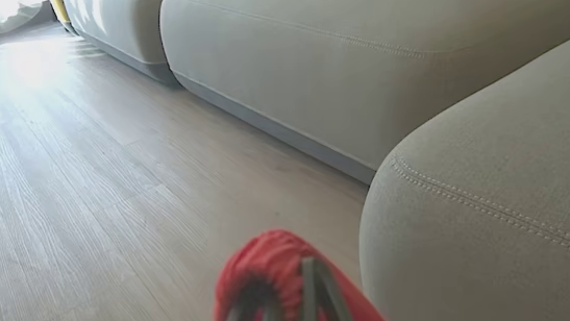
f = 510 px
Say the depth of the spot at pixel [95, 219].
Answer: 122.4 cm
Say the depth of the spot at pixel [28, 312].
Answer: 97.3 cm
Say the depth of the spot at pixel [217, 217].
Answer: 113.0 cm
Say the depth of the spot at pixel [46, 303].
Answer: 97.9 cm
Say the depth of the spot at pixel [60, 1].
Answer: 277.2 cm
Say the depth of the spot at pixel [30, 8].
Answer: 355.7 cm
